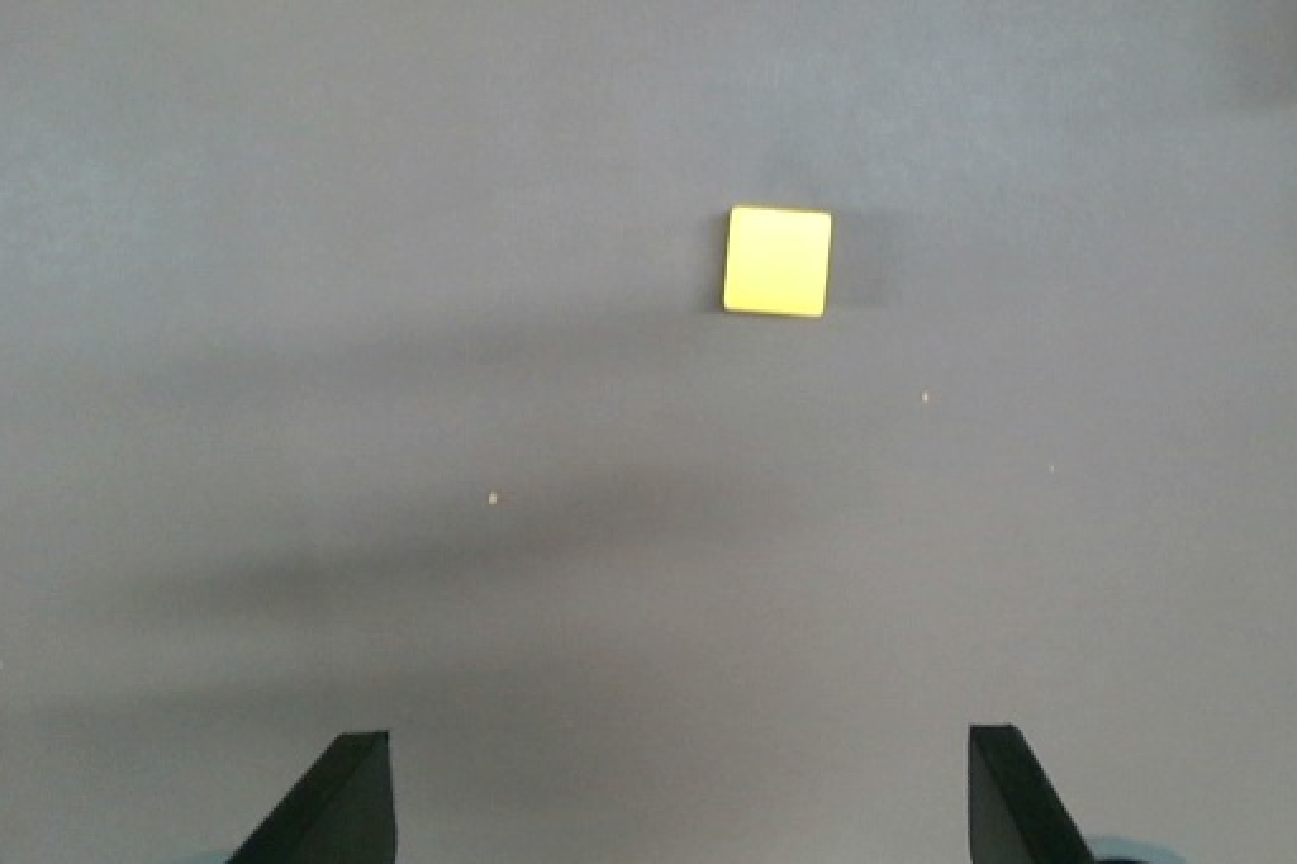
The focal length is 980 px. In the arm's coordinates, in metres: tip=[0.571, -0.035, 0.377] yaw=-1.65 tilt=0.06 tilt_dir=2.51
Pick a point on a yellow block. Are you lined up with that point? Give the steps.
Yellow block: pixel (776, 262)
Going straight down, the gripper lands at: (741, 383)
Gap right in the picture ≈ 0.019 m
Gap up in the picture ≈ 0.067 m
Picture right, in the arm's axes = (cos(yaw), sin(yaw)) = (cos(-1.65), sin(-1.65)) = (-0.079, -0.997)
Picture up, in the arm's axes = (-sin(yaw), cos(yaw)) = (0.997, -0.079)
Move = gap right × picture right + gap up × picture up = 0.019 × (-0.079, -0.997) + 0.067 × (0.997, -0.079) = (0.065, -0.024) m
Goal = tip + move = (0.571, -0.035) + (0.065, -0.024) = (0.636, -0.059) m
Distance to move = √(0.065² + (-0.024)²) = 0.069 m
Lined up (within 0.02 m)? 0.069 ≥ 0.02, so no
